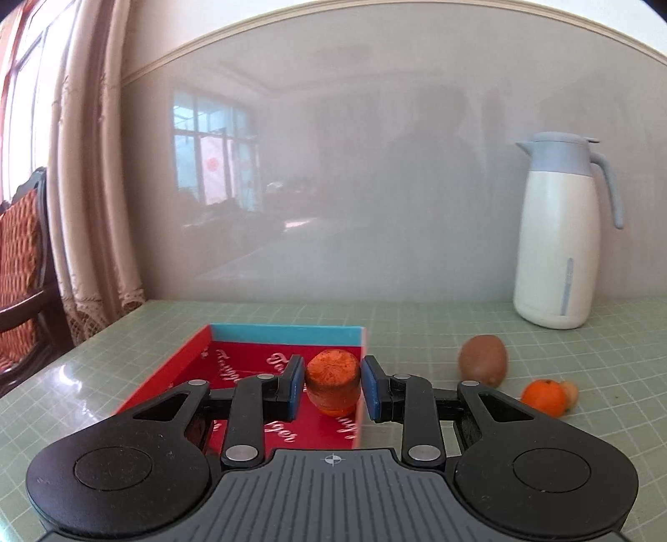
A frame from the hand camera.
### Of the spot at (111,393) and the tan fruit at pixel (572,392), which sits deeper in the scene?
The spot at (111,393).

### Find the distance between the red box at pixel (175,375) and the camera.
Around 24.0 cm.

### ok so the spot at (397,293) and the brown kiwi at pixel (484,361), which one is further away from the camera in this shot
The spot at (397,293).

